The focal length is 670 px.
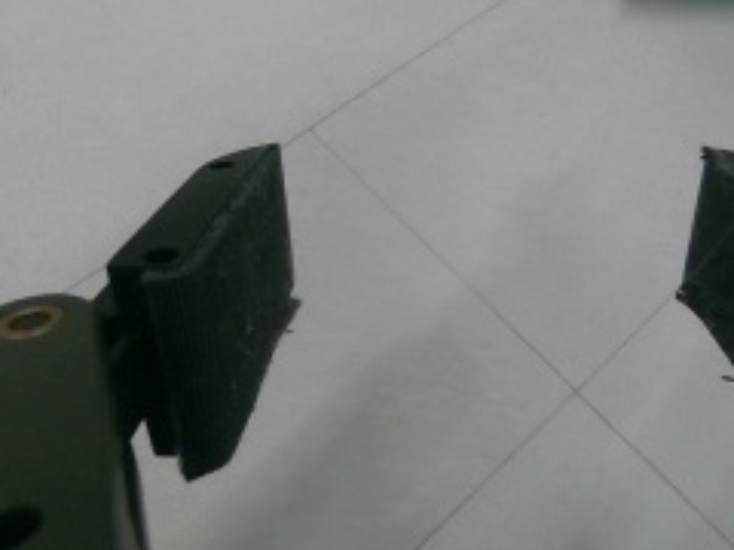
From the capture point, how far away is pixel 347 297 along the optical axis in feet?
0.494

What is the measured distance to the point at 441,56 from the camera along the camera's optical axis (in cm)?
17.9

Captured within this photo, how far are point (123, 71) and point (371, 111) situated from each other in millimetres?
68

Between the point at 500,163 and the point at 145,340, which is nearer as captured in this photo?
the point at 145,340

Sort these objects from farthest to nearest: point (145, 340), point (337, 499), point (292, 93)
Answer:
1. point (292, 93)
2. point (337, 499)
3. point (145, 340)

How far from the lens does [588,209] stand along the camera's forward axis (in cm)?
15.5

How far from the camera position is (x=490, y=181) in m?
0.161

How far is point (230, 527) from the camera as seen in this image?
132mm

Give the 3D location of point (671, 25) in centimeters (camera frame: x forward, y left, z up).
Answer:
(17.8, -8.6, 7.1)

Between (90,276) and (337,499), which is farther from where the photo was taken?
(90,276)

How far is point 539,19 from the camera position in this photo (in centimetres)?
18.3

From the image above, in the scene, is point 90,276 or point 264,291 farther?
point 90,276

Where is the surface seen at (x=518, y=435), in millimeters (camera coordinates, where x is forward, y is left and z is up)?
(134, -31, -33)

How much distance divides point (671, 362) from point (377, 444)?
0.213 feet

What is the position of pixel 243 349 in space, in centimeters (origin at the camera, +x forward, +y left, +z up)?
(9.4, 1.7, -1.0)

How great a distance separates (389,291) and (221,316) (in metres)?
0.069

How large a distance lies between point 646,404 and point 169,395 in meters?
0.097

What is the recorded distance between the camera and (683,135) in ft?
0.531

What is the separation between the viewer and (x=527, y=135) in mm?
166

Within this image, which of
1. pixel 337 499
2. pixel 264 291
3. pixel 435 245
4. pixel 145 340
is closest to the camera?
pixel 145 340

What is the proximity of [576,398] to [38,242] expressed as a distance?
0.127 meters

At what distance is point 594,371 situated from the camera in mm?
138

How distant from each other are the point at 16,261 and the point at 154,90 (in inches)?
2.18
